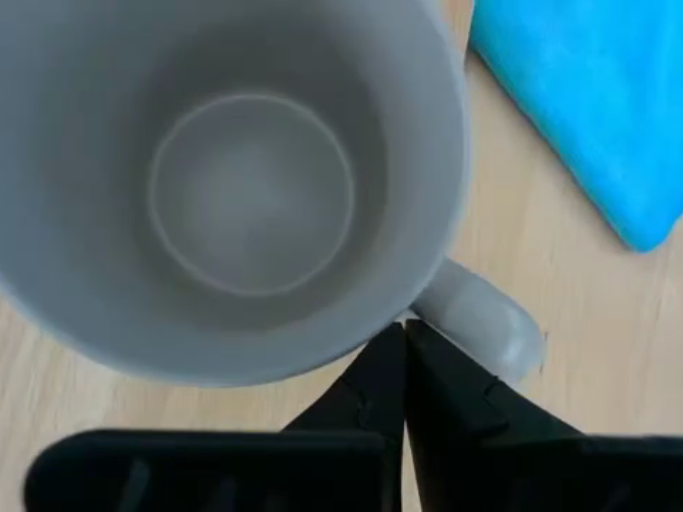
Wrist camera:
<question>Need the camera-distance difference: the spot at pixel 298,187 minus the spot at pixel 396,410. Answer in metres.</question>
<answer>about 0.090 meters</answer>
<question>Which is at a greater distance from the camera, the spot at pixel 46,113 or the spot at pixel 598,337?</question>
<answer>the spot at pixel 598,337</answer>
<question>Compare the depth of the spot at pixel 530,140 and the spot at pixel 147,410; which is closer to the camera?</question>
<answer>the spot at pixel 147,410</answer>
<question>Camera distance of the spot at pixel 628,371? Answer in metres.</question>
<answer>about 0.247 meters</answer>
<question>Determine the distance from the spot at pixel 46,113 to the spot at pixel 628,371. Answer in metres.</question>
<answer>about 0.284 meters</answer>
